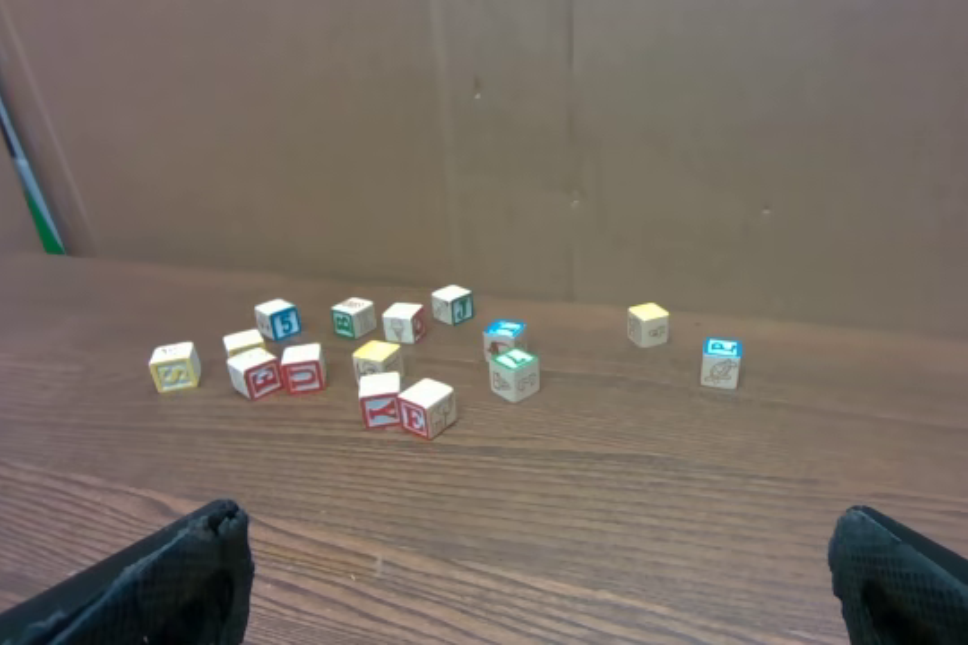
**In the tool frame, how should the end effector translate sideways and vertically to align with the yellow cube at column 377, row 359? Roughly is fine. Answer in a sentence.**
The gripper should go 147 millimeters to the left and 156 millimeters down.

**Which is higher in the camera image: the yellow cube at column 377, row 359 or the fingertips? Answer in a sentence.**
In the camera image, the yellow cube at column 377, row 359 appears higher than the fingertips.

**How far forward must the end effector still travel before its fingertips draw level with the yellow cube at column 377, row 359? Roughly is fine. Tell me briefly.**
Estimated 348 millimeters.

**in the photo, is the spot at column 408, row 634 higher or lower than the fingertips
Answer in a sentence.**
The spot at column 408, row 634 is lower in the photo.

